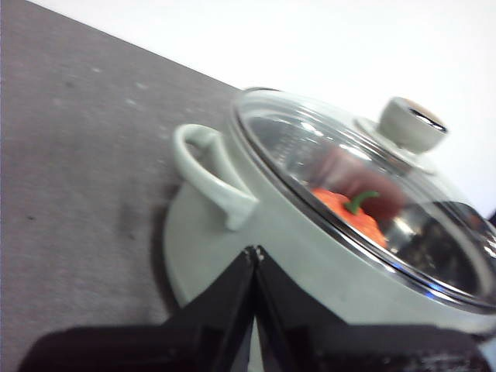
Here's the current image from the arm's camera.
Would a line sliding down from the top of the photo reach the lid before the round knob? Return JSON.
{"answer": "no"}
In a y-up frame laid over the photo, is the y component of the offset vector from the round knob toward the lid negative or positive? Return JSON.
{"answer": "negative"}
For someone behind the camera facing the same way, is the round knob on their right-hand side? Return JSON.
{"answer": "yes"}
